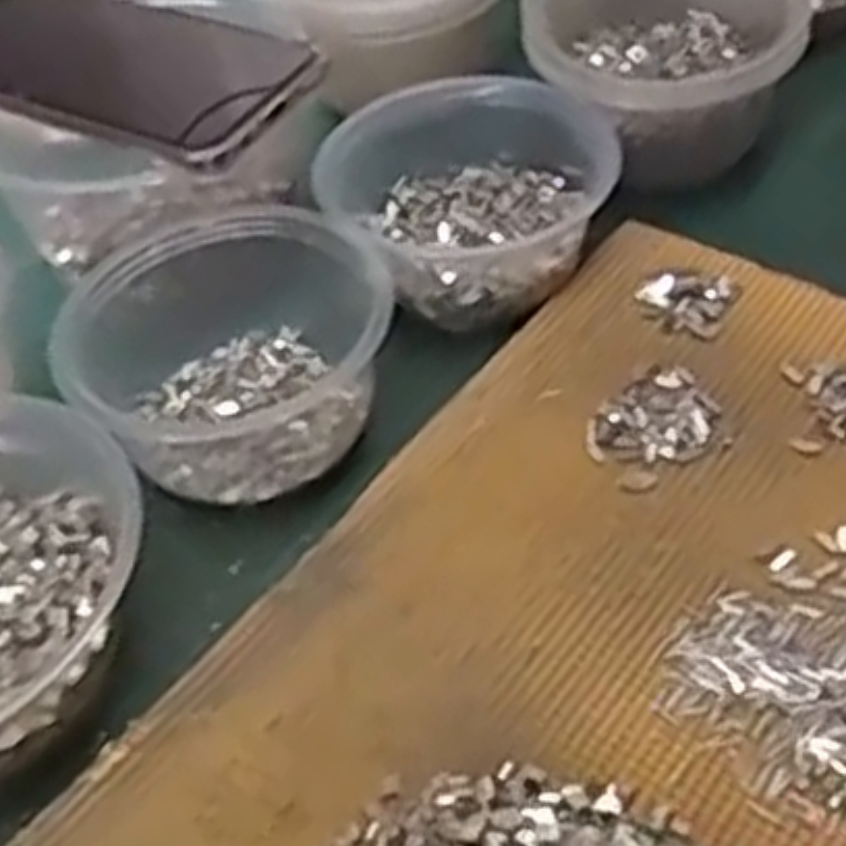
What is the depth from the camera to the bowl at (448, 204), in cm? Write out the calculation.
Edge pixels: (309, 179), (621, 179)
True size across the line of sight ≈ 12.5 cm
Apparent size = 621 - 309 = 312 px
Focal length ≈ 1390 px
Distance from the camera = focal length * true size / apparent size = 1390 * 12.5 / 312 = 55.7 cm
